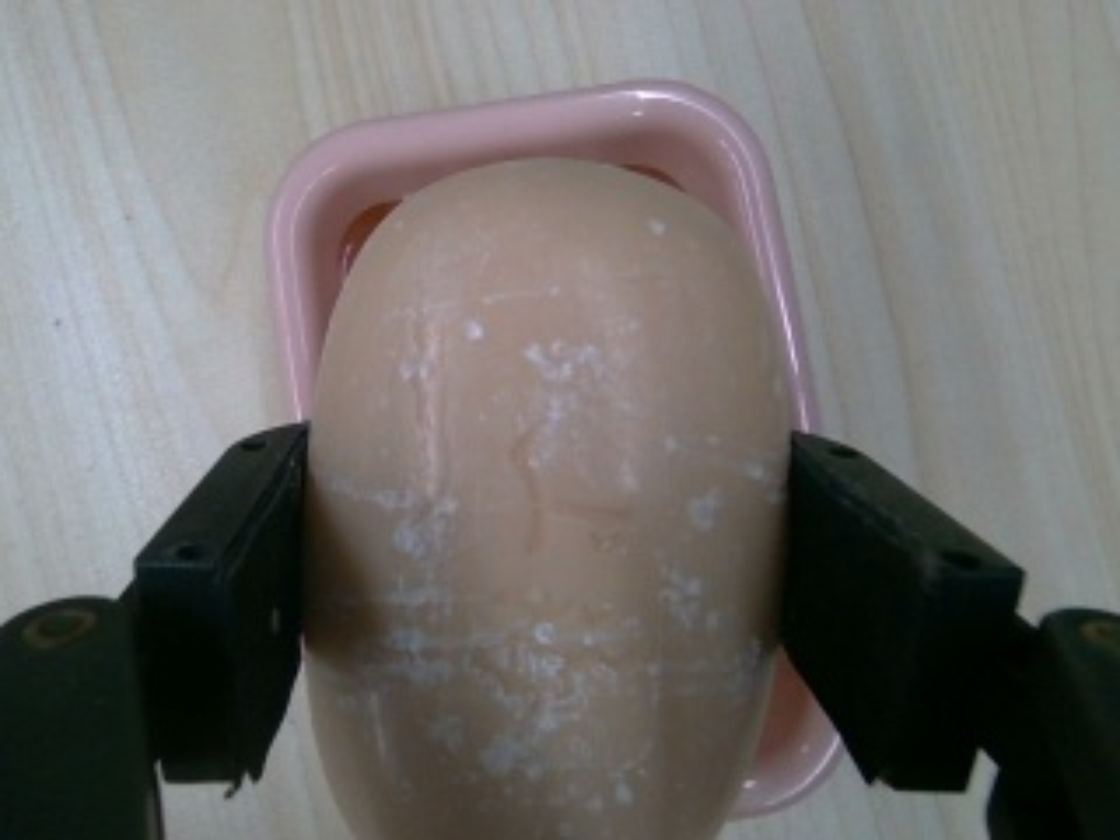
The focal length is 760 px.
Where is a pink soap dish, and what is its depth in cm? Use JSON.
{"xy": [656, 127], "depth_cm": 12.7}
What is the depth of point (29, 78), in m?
0.16
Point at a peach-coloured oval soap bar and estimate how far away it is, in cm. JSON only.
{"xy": [551, 411], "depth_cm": 7.0}
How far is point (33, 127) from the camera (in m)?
0.16
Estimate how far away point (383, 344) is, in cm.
7.6
